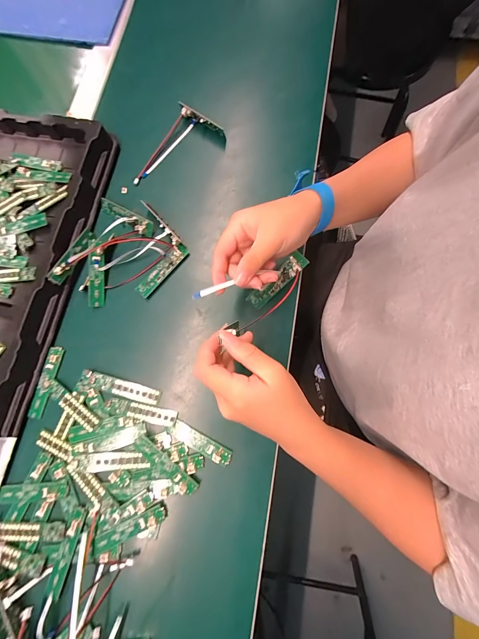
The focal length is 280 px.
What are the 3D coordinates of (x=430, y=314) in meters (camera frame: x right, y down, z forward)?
(0.159, -0.005, 0.232)

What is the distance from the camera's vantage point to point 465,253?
0.22 meters

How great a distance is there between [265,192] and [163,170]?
151 mm

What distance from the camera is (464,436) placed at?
7.85 inches

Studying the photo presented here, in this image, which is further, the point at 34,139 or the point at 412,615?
the point at 412,615

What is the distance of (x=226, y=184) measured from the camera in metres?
0.39

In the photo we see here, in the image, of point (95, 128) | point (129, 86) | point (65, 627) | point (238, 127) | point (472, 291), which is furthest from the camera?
point (129, 86)

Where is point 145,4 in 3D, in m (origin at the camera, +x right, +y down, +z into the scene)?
(-0.167, -0.562, 0.474)

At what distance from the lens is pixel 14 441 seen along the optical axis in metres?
0.31

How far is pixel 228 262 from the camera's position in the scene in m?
0.27

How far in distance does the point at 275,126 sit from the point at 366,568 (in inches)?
48.17

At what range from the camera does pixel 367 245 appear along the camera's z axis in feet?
1.02

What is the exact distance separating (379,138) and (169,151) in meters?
1.22

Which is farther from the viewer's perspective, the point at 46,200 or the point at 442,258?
the point at 46,200

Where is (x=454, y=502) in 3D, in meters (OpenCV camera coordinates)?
(0.183, 0.155, 0.242)

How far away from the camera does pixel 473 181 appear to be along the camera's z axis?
8.56 inches

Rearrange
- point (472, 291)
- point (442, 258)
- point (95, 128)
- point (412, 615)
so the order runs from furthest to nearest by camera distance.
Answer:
1. point (412, 615)
2. point (95, 128)
3. point (442, 258)
4. point (472, 291)

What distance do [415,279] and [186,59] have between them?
638 millimetres

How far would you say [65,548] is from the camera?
0.952 ft

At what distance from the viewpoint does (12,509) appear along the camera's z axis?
0.30 meters

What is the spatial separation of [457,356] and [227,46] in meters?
0.70

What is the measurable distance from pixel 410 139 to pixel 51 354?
1.616 ft

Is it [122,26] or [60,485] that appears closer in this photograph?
[60,485]
